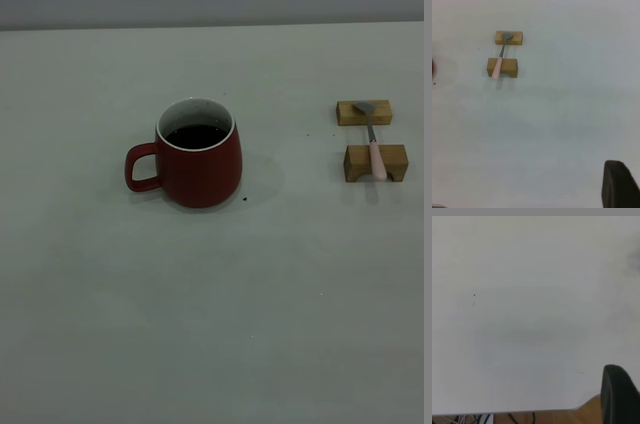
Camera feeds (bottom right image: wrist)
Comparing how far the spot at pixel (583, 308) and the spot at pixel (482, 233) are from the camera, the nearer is the spot at pixel (583, 308).
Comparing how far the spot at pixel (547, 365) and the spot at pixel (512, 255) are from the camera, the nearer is the spot at pixel (547, 365).
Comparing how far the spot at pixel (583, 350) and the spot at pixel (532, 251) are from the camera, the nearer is the spot at pixel (583, 350).
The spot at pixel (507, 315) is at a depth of 534 mm.
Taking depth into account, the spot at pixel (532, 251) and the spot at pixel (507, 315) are 173 mm apart.
